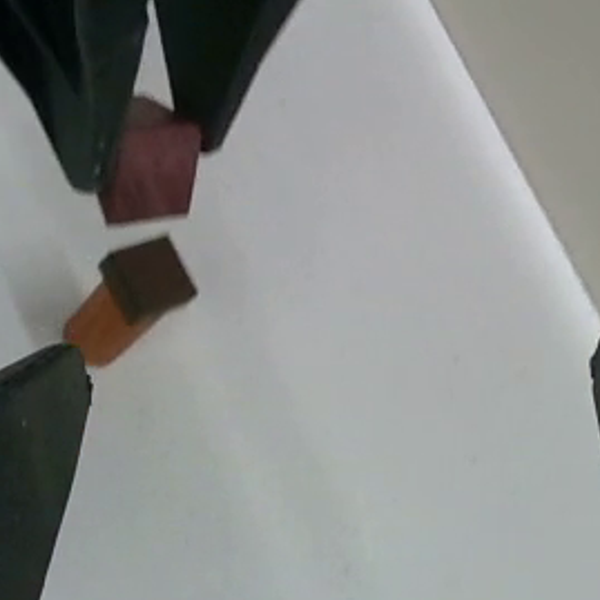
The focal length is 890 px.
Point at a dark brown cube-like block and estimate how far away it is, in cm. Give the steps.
Location: (150, 184)
Edge pixels: (137, 221), (173, 116)
Apparent size = sqrt((173 - 137)^2 + (221 - 116)^2) = 111 px
Physical size: about 3.2 cm
Depth = focal length * physical size / apparent size = 890 * 3.2 / 111 = 25.7 cm
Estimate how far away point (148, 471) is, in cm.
39.5
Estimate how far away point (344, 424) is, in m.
0.471
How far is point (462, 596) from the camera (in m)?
0.465
